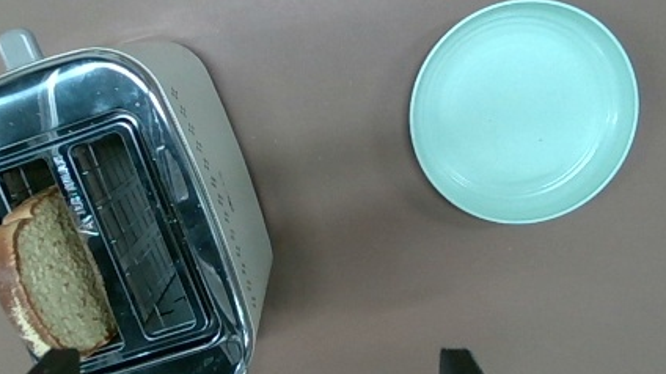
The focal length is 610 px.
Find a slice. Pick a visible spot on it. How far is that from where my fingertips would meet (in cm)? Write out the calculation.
Where the fingertips would meet: at (262, 361), depth ≈ 16.4 cm
Slice: at (41, 266), depth ≈ 37.2 cm
Ahead = object depth - fingertip depth = 37.2 - 16.4 = 20.8 cm
Right of the fingertips ≈ -14.9 cm
Down from the fingertips ≈ 2.1 cm
Total distance = √(ahead² + right² + down²) = √(20.8² + (-14.9)² + 2.1²) = 25.7 cm
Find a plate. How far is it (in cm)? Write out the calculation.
Location: (523, 101)
Opposite edges: (410, 110), (638, 110)
Apparent size = 638 - 410 = 228 px
Physical size ≈ 19.9 cm
Depth = focal length · physical size / apparent size = 610 · 19.9 / 228 = 53.2 cm
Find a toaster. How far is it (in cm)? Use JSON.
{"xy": [123, 124], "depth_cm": 37.7}
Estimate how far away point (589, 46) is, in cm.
52.7
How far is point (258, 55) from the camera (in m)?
0.55
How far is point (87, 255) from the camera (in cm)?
42.1
